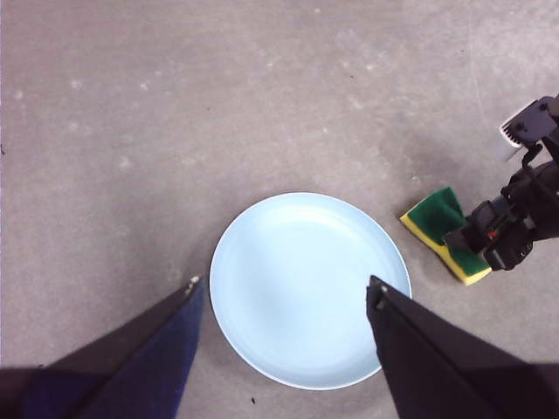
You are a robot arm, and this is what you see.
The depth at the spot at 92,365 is 79 millimeters.
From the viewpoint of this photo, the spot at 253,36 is 617 millimeters away.
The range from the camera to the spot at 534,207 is 346 millimeters.
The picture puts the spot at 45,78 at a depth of 508 millimeters.
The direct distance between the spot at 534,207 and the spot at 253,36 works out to 464 millimeters.
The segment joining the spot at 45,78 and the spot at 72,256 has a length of 261 millimeters.
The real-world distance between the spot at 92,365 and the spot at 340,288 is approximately 351 millimeters.
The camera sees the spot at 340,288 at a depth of 413 millimeters.
